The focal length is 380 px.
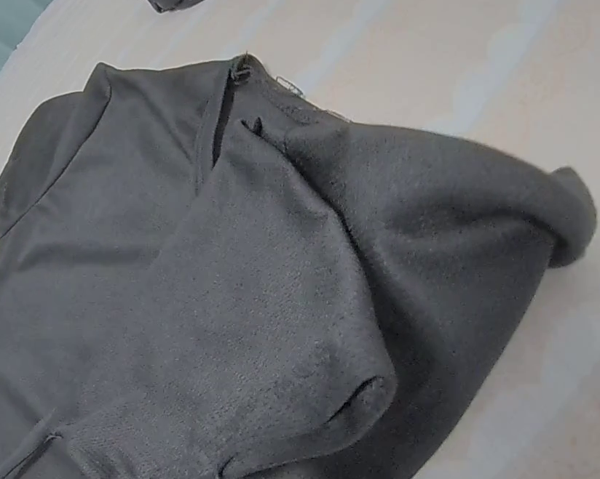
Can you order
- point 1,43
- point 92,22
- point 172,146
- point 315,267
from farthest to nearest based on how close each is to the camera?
point 1,43, point 92,22, point 172,146, point 315,267

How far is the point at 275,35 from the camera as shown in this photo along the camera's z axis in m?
0.214

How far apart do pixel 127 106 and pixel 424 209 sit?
0.222 metres

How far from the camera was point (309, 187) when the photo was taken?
0.141 m

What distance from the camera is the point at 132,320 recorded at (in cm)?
16.4

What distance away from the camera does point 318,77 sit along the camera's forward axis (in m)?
0.182

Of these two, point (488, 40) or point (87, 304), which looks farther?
point (87, 304)

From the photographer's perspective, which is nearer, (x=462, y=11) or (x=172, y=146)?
(x=462, y=11)

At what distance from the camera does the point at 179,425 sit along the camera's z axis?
0.129m

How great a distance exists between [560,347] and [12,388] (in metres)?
0.286

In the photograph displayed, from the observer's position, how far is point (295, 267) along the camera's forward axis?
0.133 metres

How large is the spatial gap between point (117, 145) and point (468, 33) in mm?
214

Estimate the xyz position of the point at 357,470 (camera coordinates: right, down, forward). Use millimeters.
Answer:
(20, 68, 103)

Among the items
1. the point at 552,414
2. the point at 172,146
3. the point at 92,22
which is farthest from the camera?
the point at 92,22

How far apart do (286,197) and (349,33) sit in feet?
0.339

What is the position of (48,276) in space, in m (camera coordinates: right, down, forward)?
(-0.167, 0.022, 0.216)

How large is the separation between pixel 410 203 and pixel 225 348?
0.082 m

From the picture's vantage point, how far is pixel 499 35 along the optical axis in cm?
14.6

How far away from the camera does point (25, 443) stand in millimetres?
160

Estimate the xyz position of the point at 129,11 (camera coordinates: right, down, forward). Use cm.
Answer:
(-18.4, -27.3, 37.8)

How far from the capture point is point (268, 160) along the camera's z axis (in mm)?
155

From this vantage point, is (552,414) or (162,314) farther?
(162,314)
